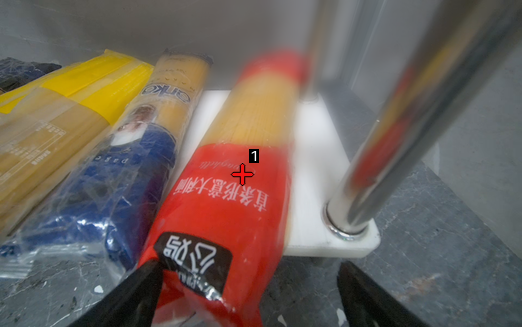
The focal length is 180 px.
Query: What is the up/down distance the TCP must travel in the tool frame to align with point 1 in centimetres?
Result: up: 3.6cm
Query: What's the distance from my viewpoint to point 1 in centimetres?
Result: 10.3cm
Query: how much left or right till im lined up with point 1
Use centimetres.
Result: left: 0.3cm
